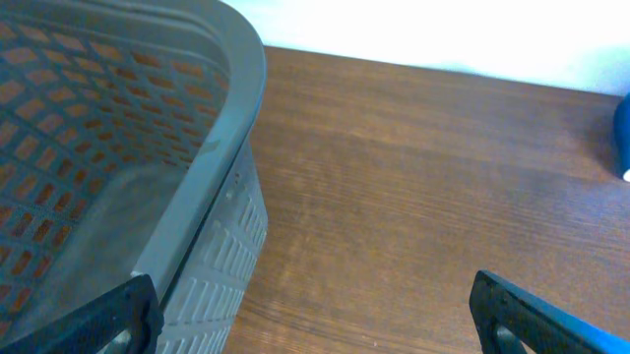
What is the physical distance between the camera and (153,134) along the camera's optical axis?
369mm

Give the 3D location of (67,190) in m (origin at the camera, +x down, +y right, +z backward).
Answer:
(0.015, -0.299, -0.381)

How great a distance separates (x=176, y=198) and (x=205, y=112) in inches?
6.50

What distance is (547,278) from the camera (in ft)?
1.226

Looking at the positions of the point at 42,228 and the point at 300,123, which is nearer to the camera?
the point at 42,228

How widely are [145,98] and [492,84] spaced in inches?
19.06

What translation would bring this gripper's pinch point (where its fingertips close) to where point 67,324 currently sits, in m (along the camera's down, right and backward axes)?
(-0.003, -0.050, 0.030)

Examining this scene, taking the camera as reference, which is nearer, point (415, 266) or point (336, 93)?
point (415, 266)

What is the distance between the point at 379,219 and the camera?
0.420 metres

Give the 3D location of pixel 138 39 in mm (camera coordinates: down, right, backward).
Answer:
(-97, -124, -222)

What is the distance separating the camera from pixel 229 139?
0.488 feet

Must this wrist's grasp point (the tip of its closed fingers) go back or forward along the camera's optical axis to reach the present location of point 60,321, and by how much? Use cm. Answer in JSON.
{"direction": "back", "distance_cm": 2.8}

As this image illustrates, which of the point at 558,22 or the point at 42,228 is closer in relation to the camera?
the point at 42,228

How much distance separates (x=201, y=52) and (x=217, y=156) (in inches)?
4.00

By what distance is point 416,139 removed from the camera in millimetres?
465

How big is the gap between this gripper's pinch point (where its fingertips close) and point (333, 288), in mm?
311

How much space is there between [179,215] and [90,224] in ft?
1.212

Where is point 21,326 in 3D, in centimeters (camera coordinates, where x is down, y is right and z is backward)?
(17.2, -33.9, -36.6)

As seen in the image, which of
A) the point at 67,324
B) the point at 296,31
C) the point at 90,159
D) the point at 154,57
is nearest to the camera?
the point at 67,324

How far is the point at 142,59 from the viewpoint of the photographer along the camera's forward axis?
24.1cm

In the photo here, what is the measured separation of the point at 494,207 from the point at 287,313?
295 mm

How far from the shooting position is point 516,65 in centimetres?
47.1

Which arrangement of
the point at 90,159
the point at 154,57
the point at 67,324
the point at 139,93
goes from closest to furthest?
the point at 67,324 → the point at 154,57 → the point at 139,93 → the point at 90,159

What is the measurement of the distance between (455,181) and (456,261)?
0.108 metres

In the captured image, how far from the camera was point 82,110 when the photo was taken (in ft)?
1.165

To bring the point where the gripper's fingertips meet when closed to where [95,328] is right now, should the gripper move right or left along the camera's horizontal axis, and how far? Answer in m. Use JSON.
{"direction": "left", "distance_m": 0.048}

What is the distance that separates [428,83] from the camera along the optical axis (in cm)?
50.5
